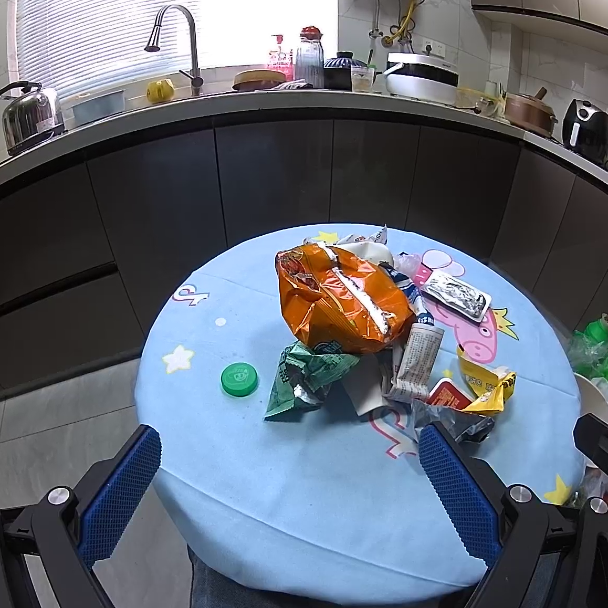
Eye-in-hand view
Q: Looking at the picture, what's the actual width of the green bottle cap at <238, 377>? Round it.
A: ~4 centimetres
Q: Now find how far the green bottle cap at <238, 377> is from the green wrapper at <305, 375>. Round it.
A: ~9 centimetres
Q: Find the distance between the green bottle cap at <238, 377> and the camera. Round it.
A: ~32 centimetres
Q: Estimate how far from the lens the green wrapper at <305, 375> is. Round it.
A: ~26 centimetres
